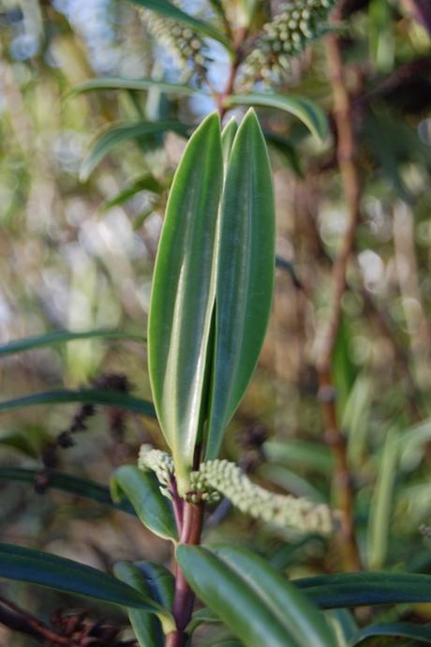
hey which is further back, the leaf pair seen at column 210, row 285 or point column 185, row 59 Point column 185, row 59
Range to the green leaf seen at column 185, row 296? No need to be exact. 27 cm
please estimate depth for point column 180, row 349
No need to be exact. 27 cm
What is the Euclidean distance between the leaf pair seen at column 210, row 285 and point column 185, row 59? No need to be exact. 10 cm
Depth reading at point column 184, row 339? No need to be exact. 27 cm
Using depth, how far is the green leaf seen at column 185, row 296 from point column 184, row 339? No need to be exact. 1 cm
How far from the camera would you say point column 175, row 486 is? No need to be exact. 28 cm
